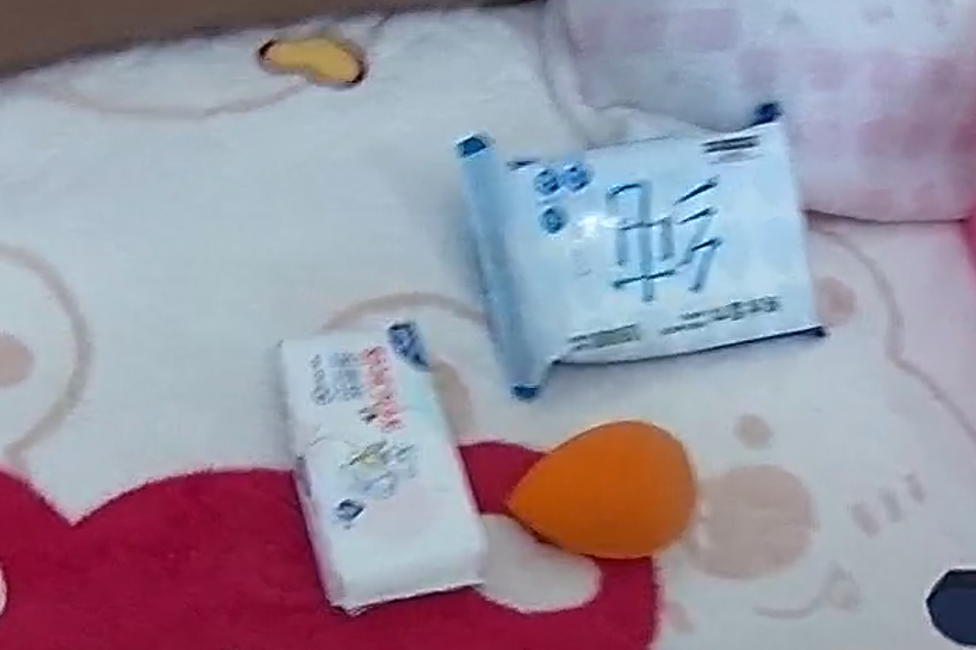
Taking the small white tissue pack as the fixed target, in which direction, right or left, must the orange teardrop makeup sponge travel within the frame? Answer in JSON. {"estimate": "left"}
Robot gripper fingers open to 2 centimetres: is the orange teardrop makeup sponge too wide to fit between them? Answer in JSON. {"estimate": true}
Quick check: is the small white tissue pack too wide for fingers that open to 7.7 centimetres? Answer in JSON. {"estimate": false}
